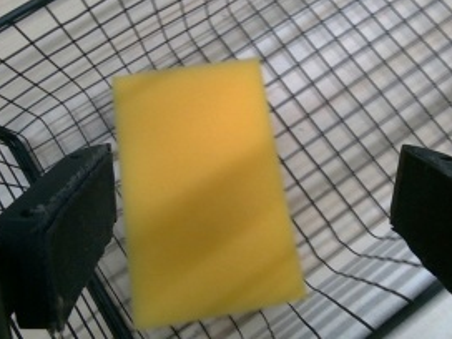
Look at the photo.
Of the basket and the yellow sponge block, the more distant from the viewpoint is the basket.
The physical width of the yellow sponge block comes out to 0.066 meters.
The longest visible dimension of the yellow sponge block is 0.103 meters.
